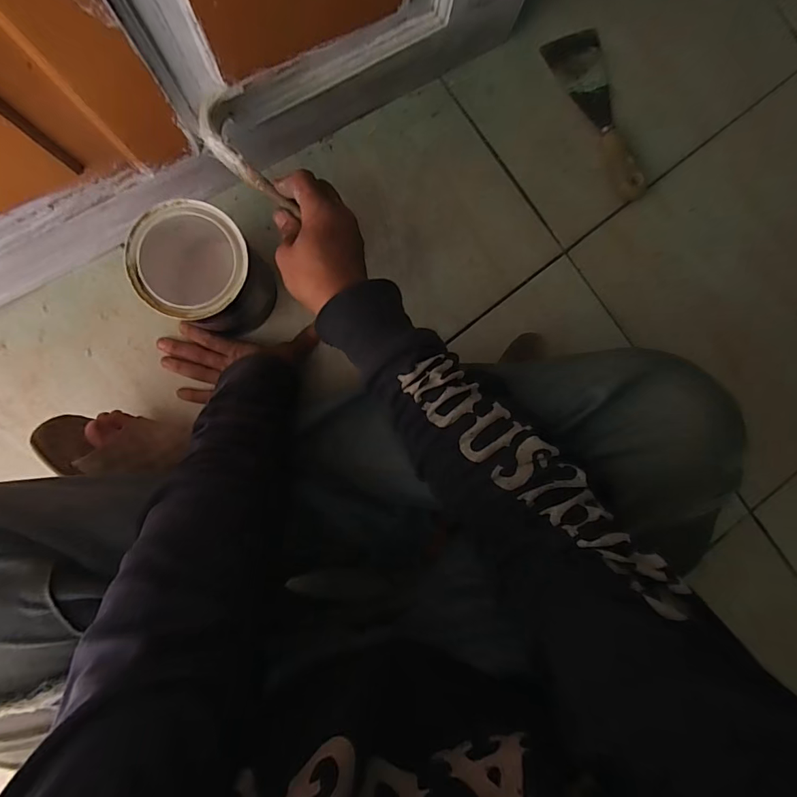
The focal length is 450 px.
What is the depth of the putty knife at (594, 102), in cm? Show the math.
Edge pixels: (565, 35), (632, 201)
Actual size across the view ≈ 20.7 cm
Size in pixels = √((632 − 565)² + (201 − 35)²) = 179 px
Distance from the camera = focal length × actual size ÷ size in pixels = 450 × 20.7 ÷ 179 = 52.0 cm
